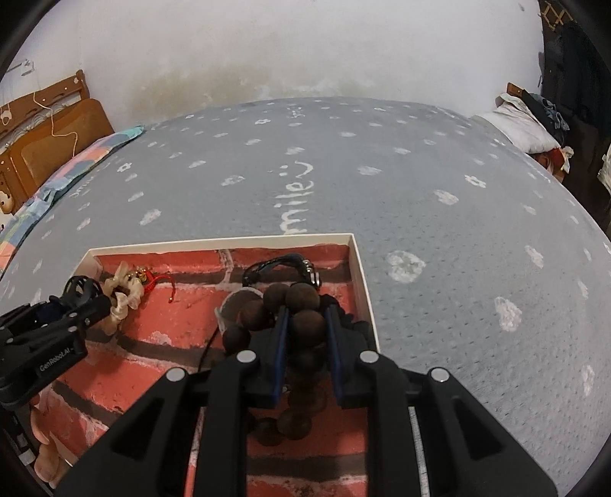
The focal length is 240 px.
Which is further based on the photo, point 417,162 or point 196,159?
point 196,159

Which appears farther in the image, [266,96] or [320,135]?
[266,96]

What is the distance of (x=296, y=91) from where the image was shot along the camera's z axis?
39.13 inches

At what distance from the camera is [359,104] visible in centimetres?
81.4

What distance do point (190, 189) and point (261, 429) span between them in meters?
0.373

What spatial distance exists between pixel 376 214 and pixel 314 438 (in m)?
0.241

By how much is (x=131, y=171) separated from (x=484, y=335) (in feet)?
2.536

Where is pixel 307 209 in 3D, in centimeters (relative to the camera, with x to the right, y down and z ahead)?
(0.2, -5.1, 28.5)

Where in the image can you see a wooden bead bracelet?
(301, 317)

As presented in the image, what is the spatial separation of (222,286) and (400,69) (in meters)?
1.306

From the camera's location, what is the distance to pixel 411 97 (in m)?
0.980

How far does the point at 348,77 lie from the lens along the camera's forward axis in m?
0.933

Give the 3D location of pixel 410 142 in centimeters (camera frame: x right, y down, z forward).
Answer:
(24.7, -25.5, 47.4)

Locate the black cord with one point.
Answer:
(275, 263)

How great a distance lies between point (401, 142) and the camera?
1.540 ft

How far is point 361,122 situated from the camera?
593mm

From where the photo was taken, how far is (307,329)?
110 mm

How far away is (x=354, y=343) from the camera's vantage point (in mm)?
85

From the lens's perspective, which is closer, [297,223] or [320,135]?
[297,223]
